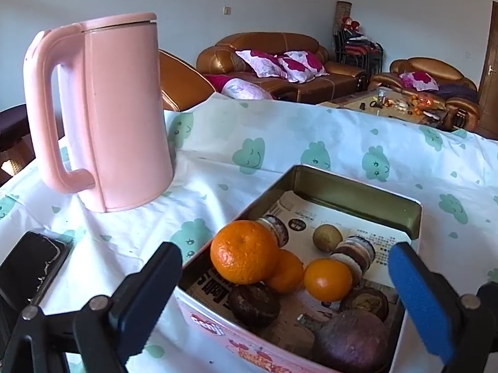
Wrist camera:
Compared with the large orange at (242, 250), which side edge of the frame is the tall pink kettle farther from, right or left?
right

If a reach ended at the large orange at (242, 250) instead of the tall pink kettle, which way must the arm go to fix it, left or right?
left

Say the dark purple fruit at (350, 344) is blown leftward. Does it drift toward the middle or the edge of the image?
the middle

